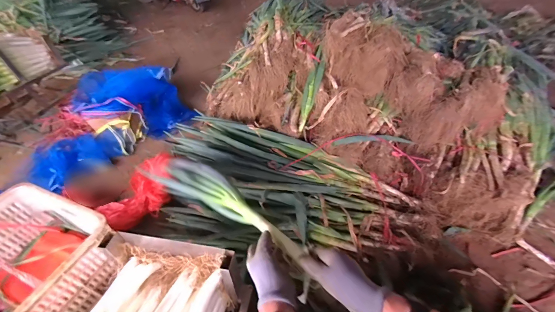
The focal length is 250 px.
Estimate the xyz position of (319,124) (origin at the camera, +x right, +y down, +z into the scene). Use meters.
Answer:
(0.175, -0.131, 1.030)

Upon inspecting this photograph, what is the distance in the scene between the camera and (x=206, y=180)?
0.63 m

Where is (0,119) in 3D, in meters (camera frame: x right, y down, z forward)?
(-1.539, -0.203, 1.365)

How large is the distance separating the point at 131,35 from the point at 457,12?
2944 millimetres

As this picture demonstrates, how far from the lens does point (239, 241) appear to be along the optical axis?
0.82 meters

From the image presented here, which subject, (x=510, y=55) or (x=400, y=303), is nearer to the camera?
(x=400, y=303)

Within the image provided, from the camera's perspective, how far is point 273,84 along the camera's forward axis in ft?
3.42

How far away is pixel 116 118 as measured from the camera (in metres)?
1.11

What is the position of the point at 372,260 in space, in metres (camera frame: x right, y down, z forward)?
(0.302, 0.332, 0.783)

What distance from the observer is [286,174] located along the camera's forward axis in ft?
2.90

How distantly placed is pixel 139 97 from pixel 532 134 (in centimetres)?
161.7

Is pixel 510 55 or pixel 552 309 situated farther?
pixel 510 55

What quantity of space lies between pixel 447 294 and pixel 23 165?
1765 millimetres

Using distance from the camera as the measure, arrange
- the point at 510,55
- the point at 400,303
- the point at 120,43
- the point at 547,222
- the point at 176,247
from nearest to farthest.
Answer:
the point at 400,303 → the point at 176,247 → the point at 547,222 → the point at 510,55 → the point at 120,43

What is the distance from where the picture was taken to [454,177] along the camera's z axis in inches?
33.57

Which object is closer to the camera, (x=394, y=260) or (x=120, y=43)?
(x=394, y=260)

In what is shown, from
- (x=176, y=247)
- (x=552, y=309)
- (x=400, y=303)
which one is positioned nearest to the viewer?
(x=400, y=303)

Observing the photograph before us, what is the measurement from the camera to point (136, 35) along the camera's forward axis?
7.576ft

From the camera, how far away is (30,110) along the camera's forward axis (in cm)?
139.4

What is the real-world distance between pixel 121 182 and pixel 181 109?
0.47 m

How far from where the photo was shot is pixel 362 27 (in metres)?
1.01

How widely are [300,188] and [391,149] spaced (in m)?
0.41

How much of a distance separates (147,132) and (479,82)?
1427 mm
